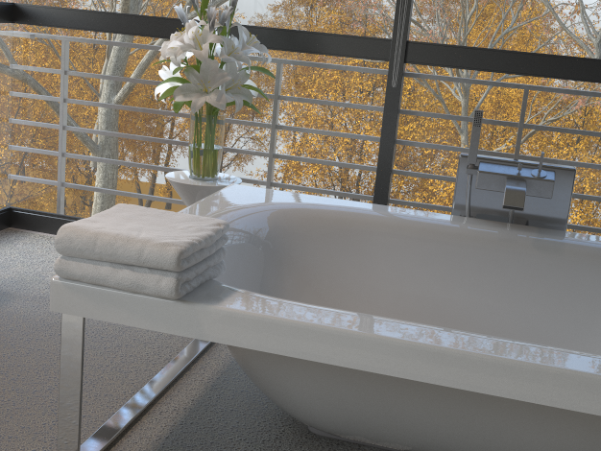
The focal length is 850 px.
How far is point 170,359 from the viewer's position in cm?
282

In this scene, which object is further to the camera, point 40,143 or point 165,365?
point 40,143

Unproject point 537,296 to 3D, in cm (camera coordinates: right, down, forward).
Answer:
(77, 23, 279)

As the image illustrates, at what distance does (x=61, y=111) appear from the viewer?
331 inches

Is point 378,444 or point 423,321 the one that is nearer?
point 378,444

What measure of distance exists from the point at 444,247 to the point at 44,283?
1.62 meters

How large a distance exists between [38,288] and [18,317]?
1.07ft

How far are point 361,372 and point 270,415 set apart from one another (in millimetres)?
522

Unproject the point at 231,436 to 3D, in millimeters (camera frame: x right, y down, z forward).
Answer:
(-190, 581, 2356)

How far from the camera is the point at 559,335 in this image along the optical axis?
275 cm

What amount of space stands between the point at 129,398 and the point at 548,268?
4.58 feet

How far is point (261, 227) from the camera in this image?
2821 millimetres

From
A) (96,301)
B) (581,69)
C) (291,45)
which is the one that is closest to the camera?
(96,301)

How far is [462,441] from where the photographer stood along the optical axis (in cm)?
215

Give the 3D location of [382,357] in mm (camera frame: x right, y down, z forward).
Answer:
(173, 278, 1805)

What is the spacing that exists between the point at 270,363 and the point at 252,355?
0.06 m

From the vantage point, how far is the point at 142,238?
188 cm

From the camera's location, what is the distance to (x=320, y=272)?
290cm

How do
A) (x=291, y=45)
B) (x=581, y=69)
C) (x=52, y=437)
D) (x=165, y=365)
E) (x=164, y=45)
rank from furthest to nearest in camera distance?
1. (x=291, y=45)
2. (x=581, y=69)
3. (x=164, y=45)
4. (x=165, y=365)
5. (x=52, y=437)

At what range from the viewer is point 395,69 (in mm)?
3543

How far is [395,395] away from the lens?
6.87 feet

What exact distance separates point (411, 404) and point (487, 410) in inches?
7.1

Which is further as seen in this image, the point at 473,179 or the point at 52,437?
the point at 473,179
